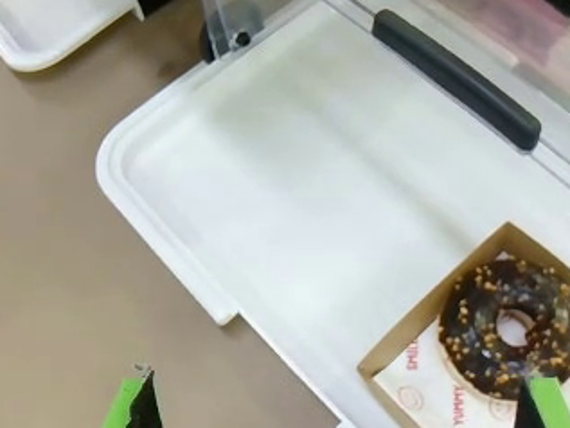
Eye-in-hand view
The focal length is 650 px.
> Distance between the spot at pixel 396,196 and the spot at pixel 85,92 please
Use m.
0.283 meters
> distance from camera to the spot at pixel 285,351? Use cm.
41.0 centimeters
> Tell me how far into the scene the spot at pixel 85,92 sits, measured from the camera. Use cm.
54.4 centimeters
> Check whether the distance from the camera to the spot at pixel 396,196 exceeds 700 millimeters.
no
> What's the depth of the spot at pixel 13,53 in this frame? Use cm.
54.2 centimeters
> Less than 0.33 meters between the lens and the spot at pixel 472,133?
no
